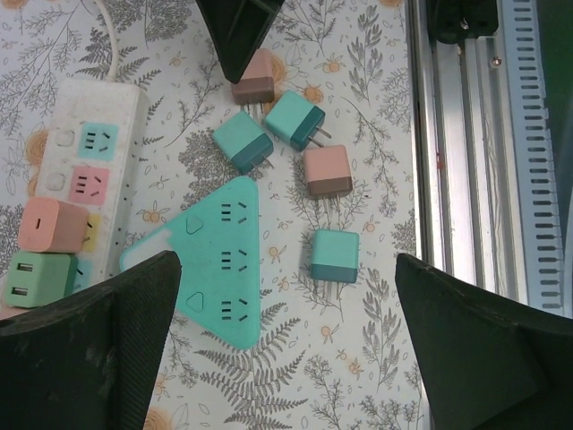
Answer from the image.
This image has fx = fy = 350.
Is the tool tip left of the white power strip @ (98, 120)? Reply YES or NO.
NO
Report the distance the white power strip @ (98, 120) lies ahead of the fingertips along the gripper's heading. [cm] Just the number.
19.3
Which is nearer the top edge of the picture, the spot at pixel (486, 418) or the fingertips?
the fingertips
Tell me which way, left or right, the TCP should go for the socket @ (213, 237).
left
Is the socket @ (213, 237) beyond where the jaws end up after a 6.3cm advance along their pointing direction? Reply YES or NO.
YES
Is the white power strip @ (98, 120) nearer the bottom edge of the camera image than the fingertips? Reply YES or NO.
NO
